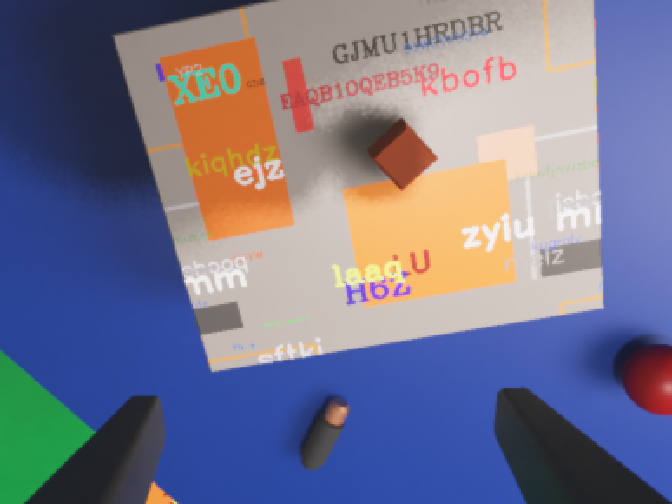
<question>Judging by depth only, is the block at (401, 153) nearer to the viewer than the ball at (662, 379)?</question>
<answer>Yes.</answer>
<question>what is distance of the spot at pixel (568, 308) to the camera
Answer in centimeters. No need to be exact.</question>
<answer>29 cm.</answer>
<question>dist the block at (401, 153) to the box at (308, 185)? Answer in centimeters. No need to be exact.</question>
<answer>4 cm.</answer>
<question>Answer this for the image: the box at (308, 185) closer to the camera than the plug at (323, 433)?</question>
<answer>Yes.</answer>
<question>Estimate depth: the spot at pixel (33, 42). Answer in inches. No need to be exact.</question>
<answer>12 in.</answer>
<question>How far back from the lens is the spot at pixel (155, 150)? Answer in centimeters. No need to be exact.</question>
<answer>26 cm.</answer>
